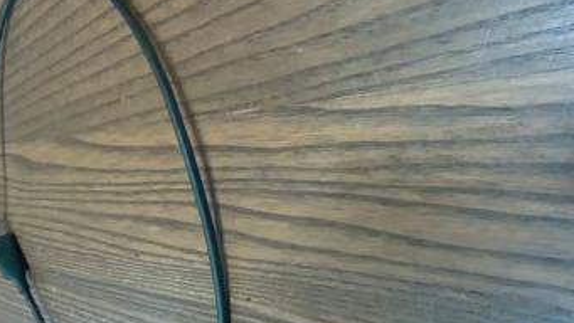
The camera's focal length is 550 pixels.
(1) Tell me if the spot at pixel <233, 315> is farther away than the spot at pixel <313, 14>. Reply YES or NO.
Solution: YES.
(2) How far off is the spot at pixel <196, 263> from whoever took this picture, in inches? Reply in plain English.
Solution: I'd say 8.5 inches.
(3) Compute the depth difference, the spot at pixel <327, 270> minus the spot at pixel <448, 211>. Answer in inches. Reply in plain English.
Solution: My estimate is 1.1 inches.
(4) What distance is the spot at pixel <465, 73> from the camera at, in inches? Reply in plain English.
Solution: The camera is 5.4 inches from the spot at pixel <465, 73>.
